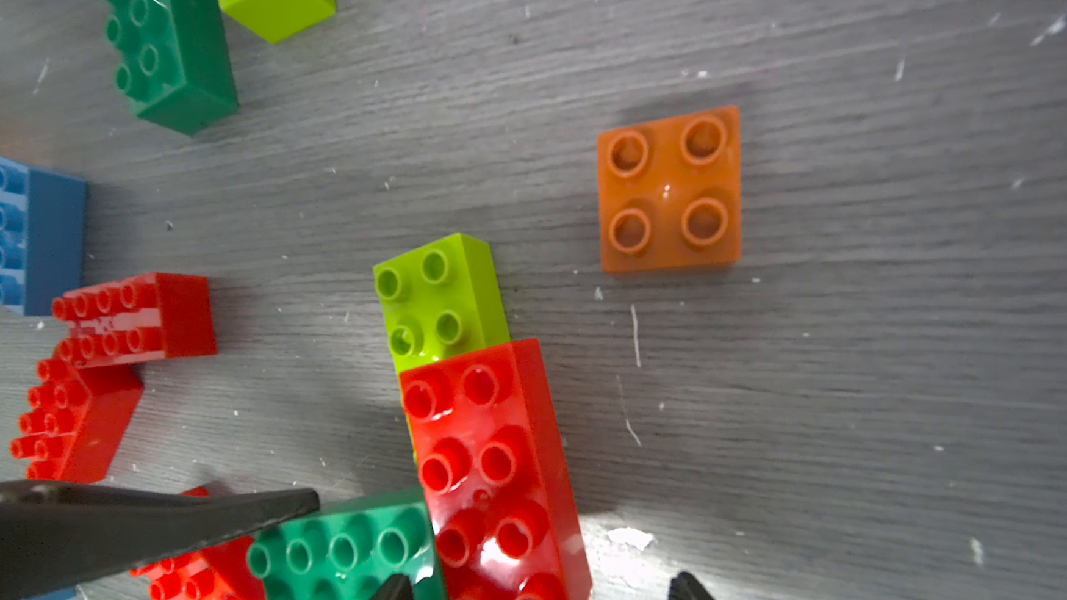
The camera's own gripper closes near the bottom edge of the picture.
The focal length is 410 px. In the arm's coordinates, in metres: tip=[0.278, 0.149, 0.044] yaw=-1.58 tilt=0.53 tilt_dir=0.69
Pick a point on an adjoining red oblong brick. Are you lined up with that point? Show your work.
Adjoining red oblong brick: pixel (492, 469)
Spot straight below the gripper: (552, 588)
Offset right in the image ≈ -0.015 m
Offset up in the image ≈ 0.025 m
Image right, in the arm's axes = (cos(yaw), sin(yaw)) = (cos(-1.58), sin(-1.58)) = (-0.009, -1.000)
Image up, in the arm's axes = (-sin(yaw), cos(yaw)) = (1.000, -0.009)
Move = offset right × image right + offset up × image up = -0.015 × (-0.009, -1.000) + 0.025 × (1.000, -0.009) = (0.025, 0.015) m
Goal = tip + move = (0.278, 0.149) + (0.025, 0.015) = (0.303, 0.164) m
Length of the move = √(0.025² + 0.015²) = 0.029 m
Lined up (within 0.02 m)? 0.029 ≥ 0.02, so no
